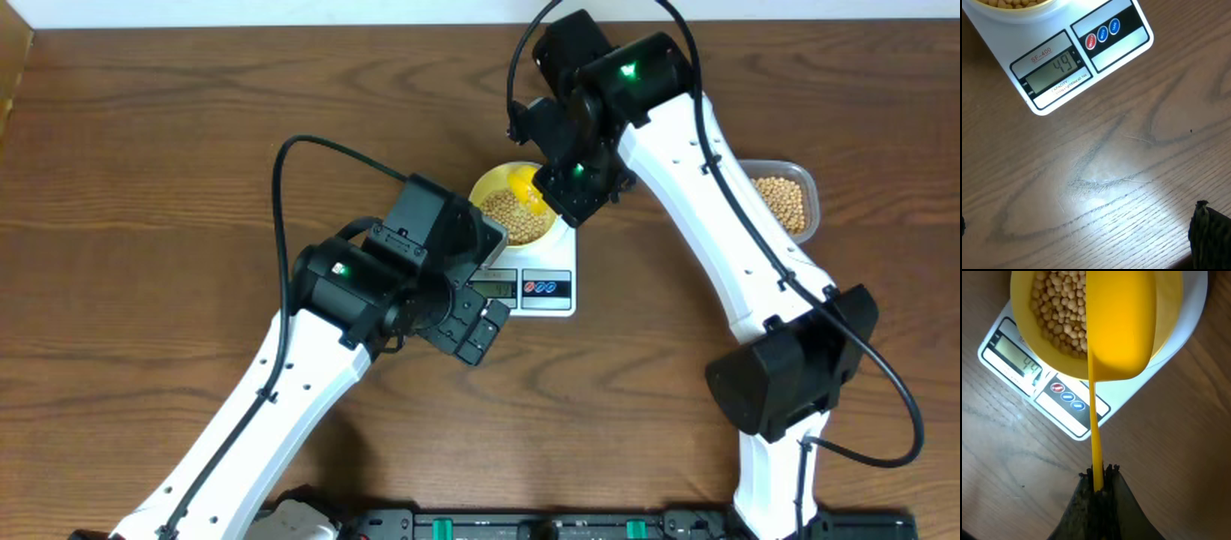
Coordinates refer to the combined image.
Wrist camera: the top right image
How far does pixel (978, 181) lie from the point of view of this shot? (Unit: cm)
about 26.3 cm
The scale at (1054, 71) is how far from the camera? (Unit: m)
about 0.246 m
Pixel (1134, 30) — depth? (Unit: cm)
about 25.4 cm
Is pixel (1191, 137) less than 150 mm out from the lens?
no
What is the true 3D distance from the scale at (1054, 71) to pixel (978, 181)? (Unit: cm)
about 14.9 cm
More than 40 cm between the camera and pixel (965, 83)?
no
